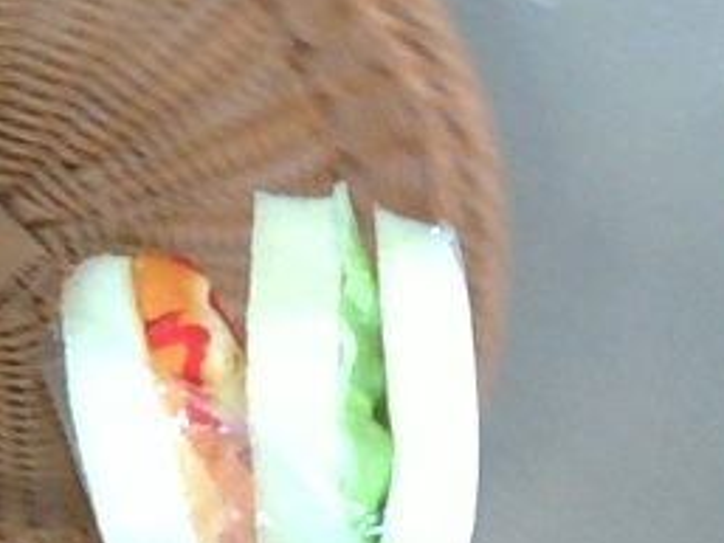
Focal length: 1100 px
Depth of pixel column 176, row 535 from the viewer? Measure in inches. 5.2 in
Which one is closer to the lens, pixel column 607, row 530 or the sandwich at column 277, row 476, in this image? The sandwich at column 277, row 476
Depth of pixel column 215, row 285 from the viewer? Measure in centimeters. 33.1 cm
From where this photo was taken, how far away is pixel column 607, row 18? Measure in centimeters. 32.8 cm
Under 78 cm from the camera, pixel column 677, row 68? Yes
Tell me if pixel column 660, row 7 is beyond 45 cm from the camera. No
